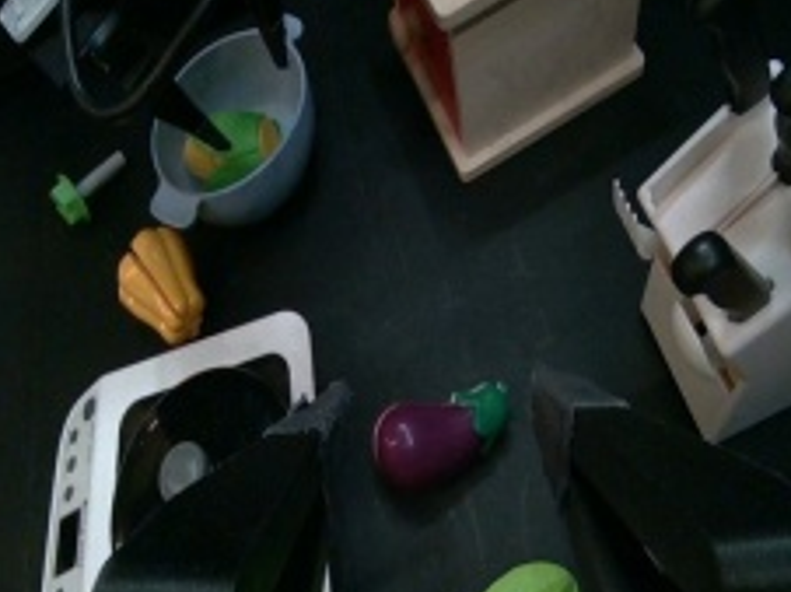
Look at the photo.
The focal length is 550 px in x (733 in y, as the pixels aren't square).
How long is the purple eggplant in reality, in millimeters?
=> around 76 millimetres
